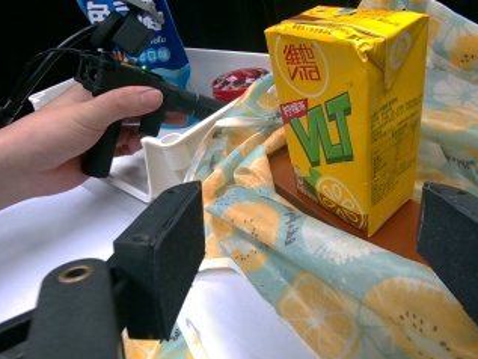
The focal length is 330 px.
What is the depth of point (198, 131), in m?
0.266
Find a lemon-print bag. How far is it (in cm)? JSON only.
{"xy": [365, 303], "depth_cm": 12.6}
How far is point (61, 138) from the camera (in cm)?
26.1
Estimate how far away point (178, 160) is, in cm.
26.6
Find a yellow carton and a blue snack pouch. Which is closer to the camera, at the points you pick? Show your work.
Yellow carton: pixel (347, 53), depth: about 12.6 cm
Blue snack pouch: pixel (163, 58), depth: about 38.7 cm
Comparison: 12.6 < 38.7
Closer to the camera: yellow carton
